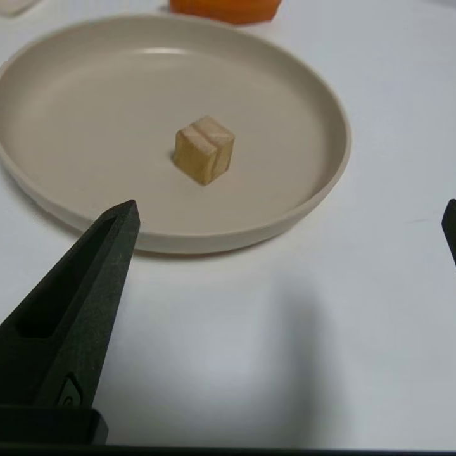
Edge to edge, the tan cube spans 3.7 cm.
